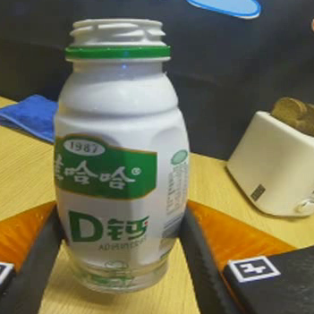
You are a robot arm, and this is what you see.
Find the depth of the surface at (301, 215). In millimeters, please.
399 mm.
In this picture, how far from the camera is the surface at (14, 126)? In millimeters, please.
439 mm.
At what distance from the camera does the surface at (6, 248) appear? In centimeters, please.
9.3 cm.
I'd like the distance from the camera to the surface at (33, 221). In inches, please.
4.6 in.
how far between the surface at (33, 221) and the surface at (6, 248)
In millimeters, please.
26 mm.
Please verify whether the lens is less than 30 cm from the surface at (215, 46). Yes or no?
No.
